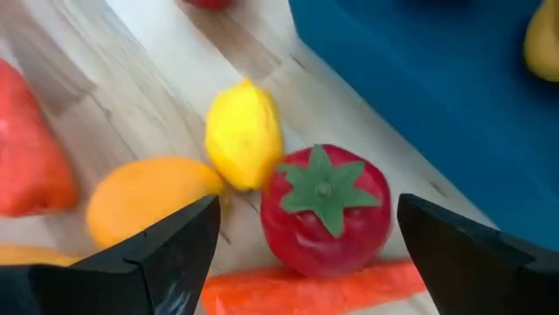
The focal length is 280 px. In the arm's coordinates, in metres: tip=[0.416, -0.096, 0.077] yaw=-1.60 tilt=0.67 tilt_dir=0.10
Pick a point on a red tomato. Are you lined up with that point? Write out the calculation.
Red tomato: pixel (325, 208)
Spot straight below the gripper: (311, 213)
Error right in the picture ≈ 0.005 m
Error up in the picture ≈ 0.001 m
Picture right, in the arm's axes = (cos(yaw), sin(yaw)) = (cos(-1.60), sin(-1.60)) = (-0.029, -1.000)
Picture up, in the arm's axes = (-sin(yaw), cos(yaw)) = (1.000, -0.029)
Move = error right * picture right + error up * picture up = 0.005 * (-0.029, -1.000) + 0.001 * (1.000, -0.029) = (0.001, -0.005) m
Target = tip + move = (0.416, -0.096) + (0.001, -0.005) = (0.417, -0.101) m
Length of the move = sqrt(0.001^2 + (-0.005)^2) = 0.005 m
Lined up (within 0.02 m)? 0.005 < 0.02, so yes
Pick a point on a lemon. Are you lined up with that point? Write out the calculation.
Lemon: pixel (243, 132)
Spot straight below the gripper: (311, 213)
Error right in the picture ≈ -0.036 m
Error up in the picture ≈ 0.046 m
Picture right, in the arm's axes = (cos(yaw), sin(yaw)) = (cos(-1.60), sin(-1.60)) = (-0.029, -1.000)
Picture up, in the arm's axes = (-sin(yaw), cos(yaw)) = (1.000, -0.029)
Move = error right * picture right + error up * picture up = -0.036 * (-0.029, -1.000) + 0.046 * (1.000, -0.029) = (0.047, 0.035) m
Target = tip + move = (0.416, -0.096) + (0.047, 0.035) = (0.463, -0.061) m
Length of the move = sqrt(0.047^2 + 0.035^2) = 0.059 m
Lined up (within 0.02 m)? 0.059 >= 0.02, so no
